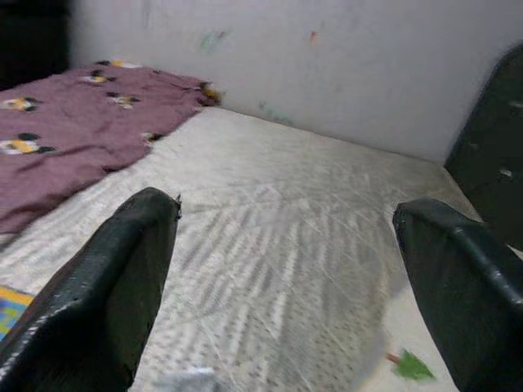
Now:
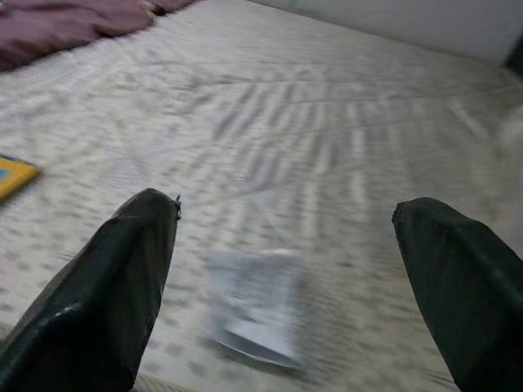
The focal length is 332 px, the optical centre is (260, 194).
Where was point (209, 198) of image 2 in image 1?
[170, 323]
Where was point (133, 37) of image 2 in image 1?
[133, 167]
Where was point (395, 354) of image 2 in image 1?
out of view
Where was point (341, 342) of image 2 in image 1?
out of view
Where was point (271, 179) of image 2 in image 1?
[216, 304]
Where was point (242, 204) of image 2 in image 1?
[192, 327]
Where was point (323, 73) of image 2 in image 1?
[280, 191]
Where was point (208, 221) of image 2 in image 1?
[167, 343]
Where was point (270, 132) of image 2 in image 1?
[223, 261]
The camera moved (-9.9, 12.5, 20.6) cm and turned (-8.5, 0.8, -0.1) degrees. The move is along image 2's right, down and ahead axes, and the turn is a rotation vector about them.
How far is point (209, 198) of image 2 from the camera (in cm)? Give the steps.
Same point in image 1: (170, 323)
Lens distortion: small
With the camera's turn undone = (170, 323) rotated by (8.5, -0.8, 0.1) degrees = (169, 269)
Shift in y = 269 − 198 = 71 px
Pixels from centre = 269 − 194 = 75 px
Depth = (focal length × move down − pixels from centre × move ahead) ÷ shift = (332 × 12.5 − 75 × 20.6) ÷ 71 = (4150 − 1545) ÷ 71 = 2605 ÷ 71 = 36.7 cm
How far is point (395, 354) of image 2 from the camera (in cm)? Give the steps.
Same point in image 1: out of view, so can't triangulate
Depth by eye ≈ 25.8 cm
